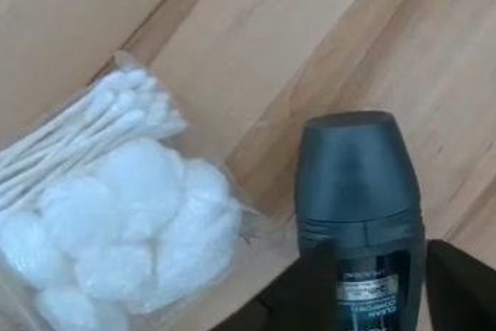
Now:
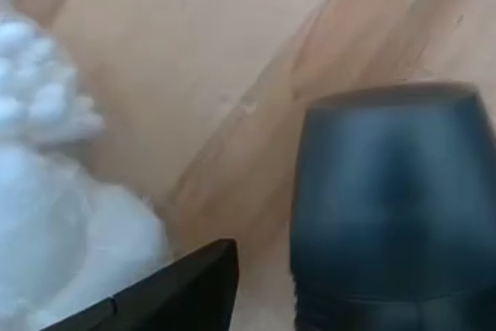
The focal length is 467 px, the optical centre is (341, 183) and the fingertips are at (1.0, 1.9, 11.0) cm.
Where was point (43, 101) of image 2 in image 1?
[154, 112]
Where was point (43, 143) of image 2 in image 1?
[157, 135]
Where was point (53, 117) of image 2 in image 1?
[160, 120]
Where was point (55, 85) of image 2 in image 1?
[159, 103]
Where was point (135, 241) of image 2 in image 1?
[212, 189]
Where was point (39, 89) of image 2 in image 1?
[151, 105]
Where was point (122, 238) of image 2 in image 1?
[205, 188]
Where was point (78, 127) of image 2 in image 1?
[173, 126]
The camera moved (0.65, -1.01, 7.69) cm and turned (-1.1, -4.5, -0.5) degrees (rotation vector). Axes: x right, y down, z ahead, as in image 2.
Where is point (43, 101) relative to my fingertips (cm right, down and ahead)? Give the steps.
Same point in image 1: (154, 112)
Lens distortion: small
Without the rotation = (154, 112) rotated by (1.1, 4.5, 0.5) degrees = (195, 103)
Parallax in x = 195 - 43 = 152 px
Pixels from centre = 195 - 341 = -146 px
Depth = (focal length * move right - pixels from centre * move ahead) / parallax = (467 * 0.65 - (-146) * 7.69) / 152 = (303.55 - (-1122.74)) / 152 = 1426.29 / 152 = 9.4 cm
Right of the camera = (x - centre x) * depth / focal length = (43 - 341) * 9.4 / 467 = -6.0 cm
Down from the camera = (y - centre y) * depth / focal length = (101 - 183) * 9.4 / 467 = -1.7 cm
From the fingertips = (right, down, depth) - fingertips = (-6.0, -1.7, 9.4) - (1.0, 1.9, 11.0) = (-7.0, -3.6, -1.6) cm
Would the fingertips close on that exact spot? no
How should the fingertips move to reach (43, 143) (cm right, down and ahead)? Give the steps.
Same point in image 1: (157, 135)
Lens distortion: small
Without the rotation = (157, 135) rotated by (1.1, 4.5, 0.5) degrees = (198, 126)
Parallax in x = 198 - 43 = 155 px
Pixels from centre = 198 - 341 = -143 px
Depth = (focal length * move right - pixels from centre * move ahead) / parallax = (467 * 0.65 - (-143) * 7.69) / 155 = (303.55 - (-1099.67)) / 155 = 1403.22 / 155 = 9.1 cm
Right of the camera = (x - centre x) * depth / focal length = (43 - 341) * 9.1 / 467 = -5.8 cm
Down from the camera = (y - centre y) * depth / focal length = (143 - 183) * 9.1 / 467 = -0.8 cm
From the fingertips = (right, down, depth) - fingertips = (-5.8, -0.8, 9.1) - (1.0, 1.9, 11.0) = (-6.8, -2.7, -1.9) cm
Would the fingertips close on that exact spot? no
